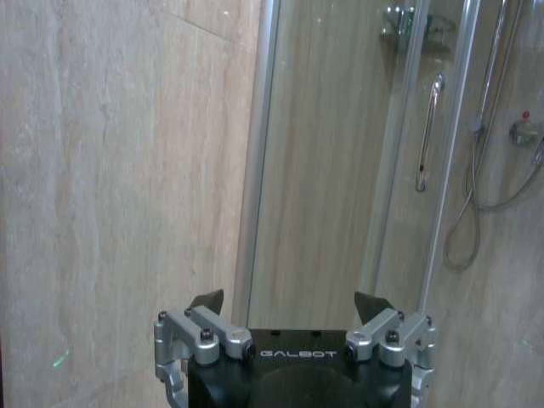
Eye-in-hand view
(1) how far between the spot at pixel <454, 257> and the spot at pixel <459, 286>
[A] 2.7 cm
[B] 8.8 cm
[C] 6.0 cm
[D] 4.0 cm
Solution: [B]
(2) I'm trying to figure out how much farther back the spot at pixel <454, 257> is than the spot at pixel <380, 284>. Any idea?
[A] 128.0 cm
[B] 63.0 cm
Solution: [B]
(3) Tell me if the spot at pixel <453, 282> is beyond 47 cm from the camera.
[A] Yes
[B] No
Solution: [A]
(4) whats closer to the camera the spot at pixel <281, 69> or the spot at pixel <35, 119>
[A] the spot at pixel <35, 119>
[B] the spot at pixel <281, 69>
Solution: [A]
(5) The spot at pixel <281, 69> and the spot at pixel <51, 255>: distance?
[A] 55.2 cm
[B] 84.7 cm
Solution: [A]
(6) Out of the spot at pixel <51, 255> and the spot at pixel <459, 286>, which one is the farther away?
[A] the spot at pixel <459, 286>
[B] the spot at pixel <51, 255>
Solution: [A]
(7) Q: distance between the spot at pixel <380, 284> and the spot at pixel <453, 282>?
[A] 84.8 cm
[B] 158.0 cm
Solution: [A]
